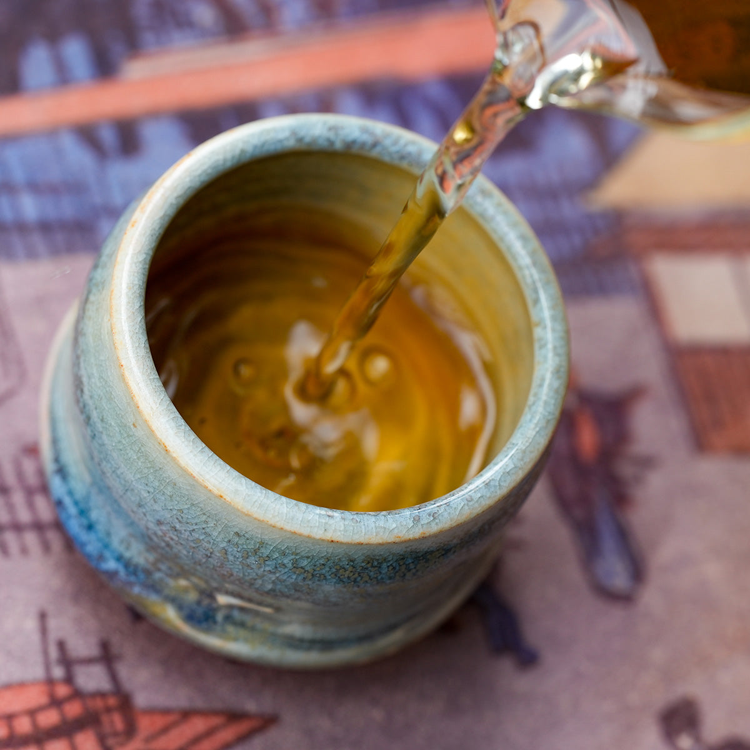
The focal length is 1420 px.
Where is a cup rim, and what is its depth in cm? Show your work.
Position in the image: (248, 489)
Endpoints: (135, 207), (537, 459)
Span in the image = √((537 − 135)² + (459 − 207)²) = 474 px
True span ≈ 6.9 cm
Distance from the camera = focal length × true span ÷ span in the image = 1420 × 6.9 ÷ 474 = 20.7 cm
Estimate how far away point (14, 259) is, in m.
0.27
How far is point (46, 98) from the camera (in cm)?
28.1
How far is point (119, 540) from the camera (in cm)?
23.0
